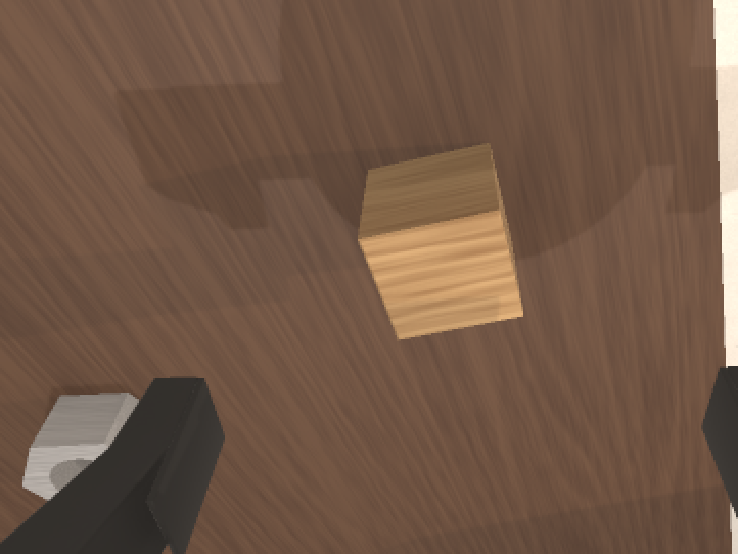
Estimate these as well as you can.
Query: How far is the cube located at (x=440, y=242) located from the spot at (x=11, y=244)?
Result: Approx. 12.1 cm
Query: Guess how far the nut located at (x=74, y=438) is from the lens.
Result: Approx. 21.5 cm
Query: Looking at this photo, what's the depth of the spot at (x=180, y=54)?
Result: Approx. 15.3 cm
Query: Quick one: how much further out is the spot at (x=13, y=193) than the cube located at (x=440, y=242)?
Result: Approx. 4.0 cm
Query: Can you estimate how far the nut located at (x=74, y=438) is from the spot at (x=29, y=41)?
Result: Approx. 11.8 cm
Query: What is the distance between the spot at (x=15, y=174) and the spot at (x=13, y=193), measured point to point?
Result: Approx. 0.6 cm
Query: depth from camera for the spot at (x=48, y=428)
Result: Approx. 21.9 cm
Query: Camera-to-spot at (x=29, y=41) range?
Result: Approx. 15.4 cm
